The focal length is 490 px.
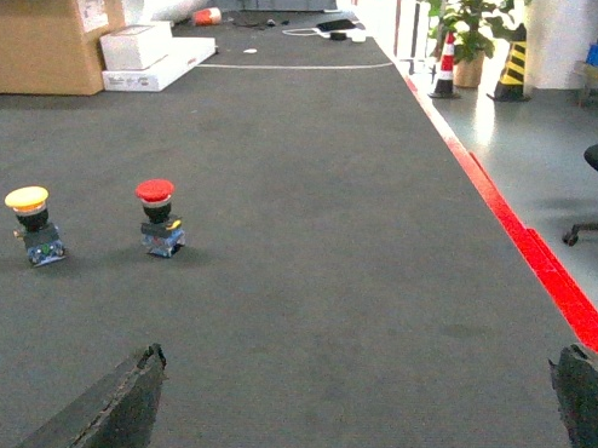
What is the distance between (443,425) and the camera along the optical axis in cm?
33.9

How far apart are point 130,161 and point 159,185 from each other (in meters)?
0.321

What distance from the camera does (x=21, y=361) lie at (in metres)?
0.398

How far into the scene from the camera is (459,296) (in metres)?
0.476

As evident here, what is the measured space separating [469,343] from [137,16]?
5.420ft

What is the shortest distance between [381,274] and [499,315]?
12.3cm

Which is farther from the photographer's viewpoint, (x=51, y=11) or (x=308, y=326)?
(x=51, y=11)

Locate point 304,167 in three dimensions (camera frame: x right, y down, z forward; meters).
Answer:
(0.009, -0.089, 0.782)

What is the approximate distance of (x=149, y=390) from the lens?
3.64 inches

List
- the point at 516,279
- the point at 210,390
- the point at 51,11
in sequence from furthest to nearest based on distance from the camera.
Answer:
the point at 51,11, the point at 516,279, the point at 210,390

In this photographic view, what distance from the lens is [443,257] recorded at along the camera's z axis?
0.541 meters

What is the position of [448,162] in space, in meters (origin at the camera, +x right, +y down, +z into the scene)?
(0.246, -0.101, 0.801)

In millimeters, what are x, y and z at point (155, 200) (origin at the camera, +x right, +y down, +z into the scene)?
(-147, -24, 504)

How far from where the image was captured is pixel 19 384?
375mm

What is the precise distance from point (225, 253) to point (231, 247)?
0.046 feet

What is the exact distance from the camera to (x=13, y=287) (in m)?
0.489

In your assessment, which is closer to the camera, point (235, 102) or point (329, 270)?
point (329, 270)

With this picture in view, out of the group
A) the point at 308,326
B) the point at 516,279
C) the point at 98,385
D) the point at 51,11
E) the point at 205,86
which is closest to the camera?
the point at 98,385

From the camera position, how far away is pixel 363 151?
33.26 inches

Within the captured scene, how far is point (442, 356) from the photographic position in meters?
0.399

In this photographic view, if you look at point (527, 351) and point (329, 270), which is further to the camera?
point (329, 270)

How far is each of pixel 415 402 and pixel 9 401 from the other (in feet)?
0.999

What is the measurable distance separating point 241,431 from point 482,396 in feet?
0.600
